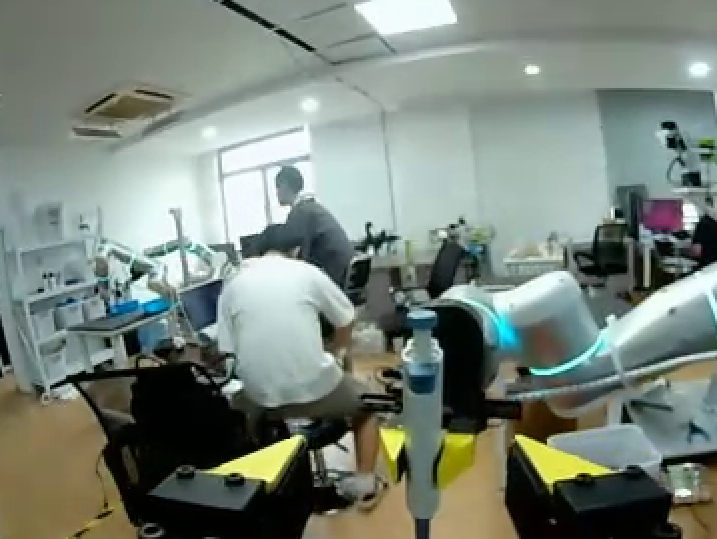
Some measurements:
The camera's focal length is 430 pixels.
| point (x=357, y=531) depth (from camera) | 1.53 meters |
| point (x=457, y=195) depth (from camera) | 4.85 meters |
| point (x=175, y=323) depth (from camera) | 2.59 meters |
